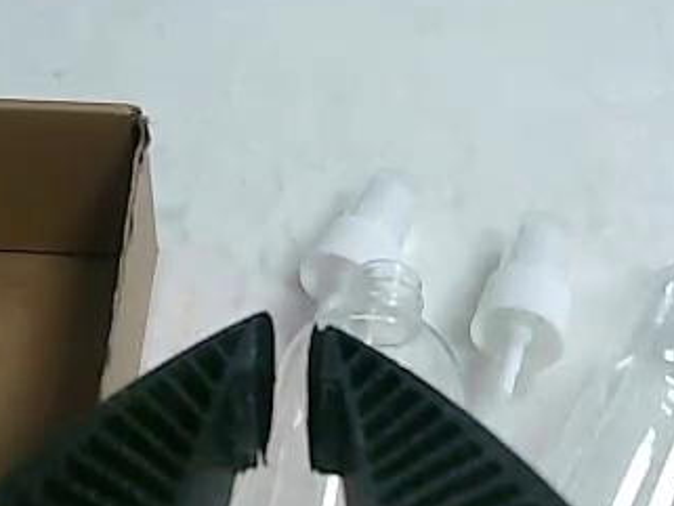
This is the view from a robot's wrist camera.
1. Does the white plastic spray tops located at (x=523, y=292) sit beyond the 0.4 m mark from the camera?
Nope
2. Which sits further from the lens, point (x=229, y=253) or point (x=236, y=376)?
point (x=229, y=253)
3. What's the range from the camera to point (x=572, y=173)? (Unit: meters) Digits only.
0.328
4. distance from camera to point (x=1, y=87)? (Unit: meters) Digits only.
0.345
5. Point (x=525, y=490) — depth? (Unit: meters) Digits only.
0.102
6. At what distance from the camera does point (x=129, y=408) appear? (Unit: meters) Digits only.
0.116
